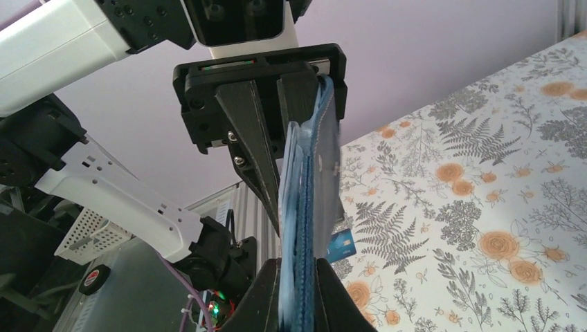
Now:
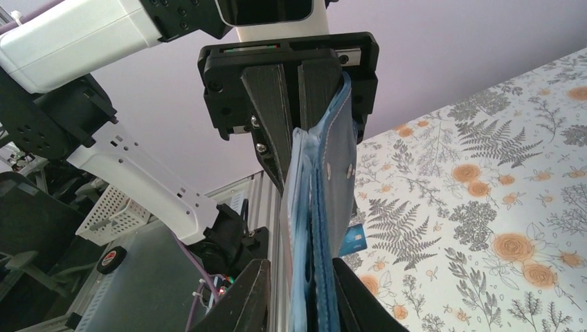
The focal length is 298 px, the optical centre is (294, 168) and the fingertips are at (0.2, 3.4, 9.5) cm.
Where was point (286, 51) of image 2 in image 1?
[264, 65]
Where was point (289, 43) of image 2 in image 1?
[265, 57]
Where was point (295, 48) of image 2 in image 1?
[272, 62]
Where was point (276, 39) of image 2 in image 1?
[251, 54]
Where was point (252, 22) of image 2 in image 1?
[224, 42]
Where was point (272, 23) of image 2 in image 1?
[245, 42]
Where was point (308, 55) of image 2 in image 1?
[285, 69]
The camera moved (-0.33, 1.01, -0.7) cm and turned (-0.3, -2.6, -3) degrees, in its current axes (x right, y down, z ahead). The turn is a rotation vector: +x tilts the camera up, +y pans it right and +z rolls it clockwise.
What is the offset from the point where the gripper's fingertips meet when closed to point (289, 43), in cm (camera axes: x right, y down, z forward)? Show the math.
Same point in image 1: (265, 57)
Lens distortion: small, but the point shifts too little to triangulate reliably
Estimated depth ~ 15.8 cm
Right of the camera = (x - centre x) * depth / focal length = (289 - 294) * 15.8 / 298 = -0.3 cm
Down from the camera = (y - centre y) * depth / focal length = (43 - 168) * 15.8 / 298 = -6.6 cm
Offset = (right, down, depth) - fingertips = (-0.3, -6.6, 15.8) - (0.2, 3.4, 9.5) = (-0.5, -10.0, 6.3) cm
Between the fingers? no
